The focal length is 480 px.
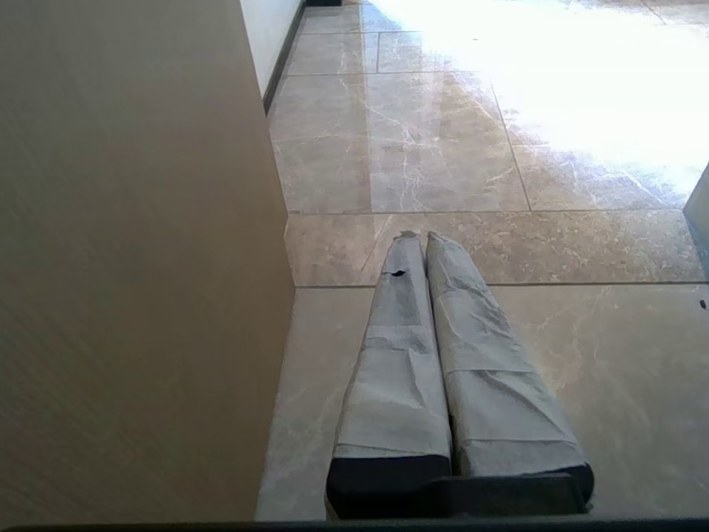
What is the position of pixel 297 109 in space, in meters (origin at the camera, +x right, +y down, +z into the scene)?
(-0.190, -0.525, 1.643)

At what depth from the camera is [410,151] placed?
1.420 m

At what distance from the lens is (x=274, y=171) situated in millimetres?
1103

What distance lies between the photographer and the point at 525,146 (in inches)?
55.12

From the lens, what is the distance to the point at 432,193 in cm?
127.2

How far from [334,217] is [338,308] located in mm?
297

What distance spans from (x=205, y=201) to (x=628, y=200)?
1071mm

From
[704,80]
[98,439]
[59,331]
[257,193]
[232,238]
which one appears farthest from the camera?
[704,80]

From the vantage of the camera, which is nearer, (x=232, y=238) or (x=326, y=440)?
(x=232, y=238)

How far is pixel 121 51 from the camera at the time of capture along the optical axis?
0.413 m

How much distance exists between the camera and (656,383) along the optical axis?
832 mm

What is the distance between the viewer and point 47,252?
1.054 ft

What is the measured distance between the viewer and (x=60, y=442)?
32.9 cm

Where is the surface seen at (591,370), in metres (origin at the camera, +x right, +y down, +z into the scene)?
(0.437, 0.192, 0.860)

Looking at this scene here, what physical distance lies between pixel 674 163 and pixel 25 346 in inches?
59.41

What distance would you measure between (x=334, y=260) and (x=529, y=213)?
1.638 ft

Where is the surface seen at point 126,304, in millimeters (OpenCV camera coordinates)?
(-189, 32, 411)

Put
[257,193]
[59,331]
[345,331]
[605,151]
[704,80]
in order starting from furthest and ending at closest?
[704,80]
[605,151]
[345,331]
[257,193]
[59,331]

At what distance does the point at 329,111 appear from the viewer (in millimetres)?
1621

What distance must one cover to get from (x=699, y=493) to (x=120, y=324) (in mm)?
828

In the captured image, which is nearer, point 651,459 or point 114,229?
point 114,229

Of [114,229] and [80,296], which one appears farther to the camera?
[114,229]

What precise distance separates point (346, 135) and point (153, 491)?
4.049 feet
